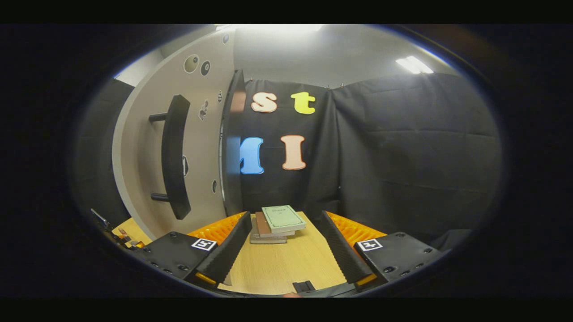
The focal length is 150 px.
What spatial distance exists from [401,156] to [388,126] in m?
0.194

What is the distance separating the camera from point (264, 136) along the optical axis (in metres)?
0.935

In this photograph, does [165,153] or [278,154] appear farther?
[278,154]

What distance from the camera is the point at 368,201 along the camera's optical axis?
30.80 inches

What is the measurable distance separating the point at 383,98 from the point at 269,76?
2.774 ft

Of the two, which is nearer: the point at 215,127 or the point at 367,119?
the point at 215,127

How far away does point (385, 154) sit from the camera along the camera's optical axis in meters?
0.647

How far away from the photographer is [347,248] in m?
0.081

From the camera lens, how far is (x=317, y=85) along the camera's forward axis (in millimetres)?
981

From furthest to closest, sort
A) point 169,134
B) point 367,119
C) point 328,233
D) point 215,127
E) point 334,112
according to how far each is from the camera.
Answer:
point 334,112 > point 367,119 > point 215,127 > point 328,233 > point 169,134

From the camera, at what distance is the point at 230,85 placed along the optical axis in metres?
0.331

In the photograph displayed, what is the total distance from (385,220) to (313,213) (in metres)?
0.598

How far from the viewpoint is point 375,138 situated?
690mm

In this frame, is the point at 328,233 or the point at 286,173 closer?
the point at 328,233

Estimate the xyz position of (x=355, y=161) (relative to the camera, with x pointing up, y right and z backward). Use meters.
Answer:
(0.100, 0.462, -0.853)

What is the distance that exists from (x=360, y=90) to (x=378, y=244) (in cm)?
100.7

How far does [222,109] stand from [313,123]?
2.588 feet

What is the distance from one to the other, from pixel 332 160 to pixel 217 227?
100.9 centimetres

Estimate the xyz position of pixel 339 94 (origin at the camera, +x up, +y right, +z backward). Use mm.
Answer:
(661, 408, -866)

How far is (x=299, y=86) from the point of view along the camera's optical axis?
3.006ft

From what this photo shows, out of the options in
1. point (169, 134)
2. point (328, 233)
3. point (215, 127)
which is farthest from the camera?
point (215, 127)

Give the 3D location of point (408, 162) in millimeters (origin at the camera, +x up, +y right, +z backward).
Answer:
(71, 612, -522)

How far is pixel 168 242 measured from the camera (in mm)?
69
